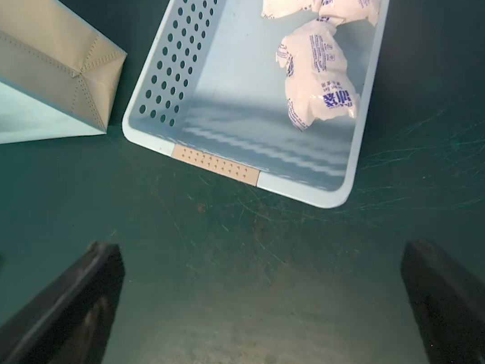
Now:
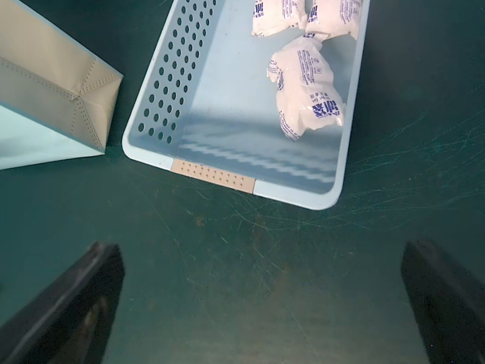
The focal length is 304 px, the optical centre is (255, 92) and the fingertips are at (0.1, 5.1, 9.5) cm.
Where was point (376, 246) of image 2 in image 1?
[383, 245]
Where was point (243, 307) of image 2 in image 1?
[242, 297]
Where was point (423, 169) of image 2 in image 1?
[439, 168]
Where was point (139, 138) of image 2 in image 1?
[140, 120]
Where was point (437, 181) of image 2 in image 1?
[453, 181]
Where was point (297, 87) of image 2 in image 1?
[307, 74]
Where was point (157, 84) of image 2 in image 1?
[160, 64]
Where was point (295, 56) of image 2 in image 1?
[307, 41]
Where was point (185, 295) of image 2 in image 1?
[184, 280]
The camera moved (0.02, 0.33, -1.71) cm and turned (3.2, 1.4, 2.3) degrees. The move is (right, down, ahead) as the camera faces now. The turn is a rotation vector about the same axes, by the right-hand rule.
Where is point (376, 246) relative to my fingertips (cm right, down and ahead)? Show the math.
Match in image 1: (383, 245)
Lens distortion: small
Corrected for the turn = (383, 245) rotated by (-3.2, -1.4, -2.3) degrees = (384, 260)
Disparity in y = 260 - 246 = 14 px
Pixels from centre = 260 - 92 = 168 px
Depth = (focal length * move down - pixels from centre * move ahead) / disparity = (304 * 0.33 - 168 * (-1.71)) / 14 = (100.32 - (-287.28)) / 14 = 387.6 / 14 = 27.7 cm
Right of the camera ~ 11.0 cm
Down from the camera ~ 13.1 cm
From the fingertips = (right, down, depth) - fingertips = (11.0, 13.1, 27.7) - (0.1, 5.1, 9.5) = (10.9, 8.0, 18.2) cm
Would the fingertips close on that exact spot? no
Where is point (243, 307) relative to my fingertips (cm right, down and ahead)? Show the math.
Match in image 1: (242, 297)
Lens distortion: small, but non-square pixels can throw off triangulation
Estimated depth ~ 28.5 cm
Right of the camera ~ -1.1 cm
Down from the camera ~ 18.8 cm
From the fingertips = (right, down, depth) - fingertips = (-1.1, 18.8, 28.5) - (0.1, 5.1, 9.5) = (-1.2, 13.7, 19.0) cm
Would the fingertips close on that exact spot? no
